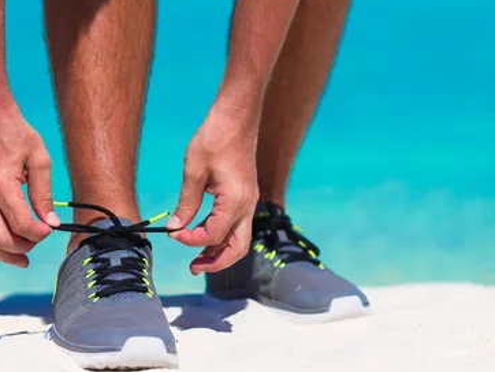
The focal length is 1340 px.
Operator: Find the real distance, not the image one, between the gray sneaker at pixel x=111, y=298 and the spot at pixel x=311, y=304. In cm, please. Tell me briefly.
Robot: approx 25 centimetres
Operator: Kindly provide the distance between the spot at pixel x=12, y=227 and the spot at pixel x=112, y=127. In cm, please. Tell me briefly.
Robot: That's roughly 19 centimetres.
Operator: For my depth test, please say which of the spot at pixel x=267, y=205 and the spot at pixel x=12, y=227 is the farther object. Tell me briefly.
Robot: the spot at pixel x=267, y=205
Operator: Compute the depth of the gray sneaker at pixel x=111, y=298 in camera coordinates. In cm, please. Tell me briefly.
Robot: Its depth is about 118 centimetres.
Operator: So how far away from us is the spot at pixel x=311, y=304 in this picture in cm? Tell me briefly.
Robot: Estimated at 136 centimetres.
